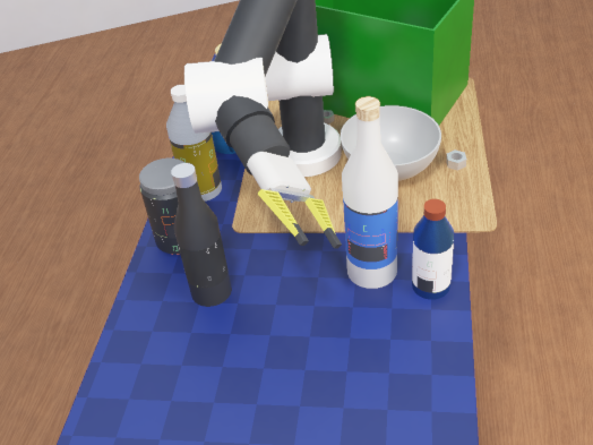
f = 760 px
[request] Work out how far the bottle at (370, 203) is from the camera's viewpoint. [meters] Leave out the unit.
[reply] 1.00
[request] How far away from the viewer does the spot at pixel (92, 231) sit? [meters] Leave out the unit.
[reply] 2.49
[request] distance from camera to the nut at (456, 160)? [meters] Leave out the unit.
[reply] 1.29
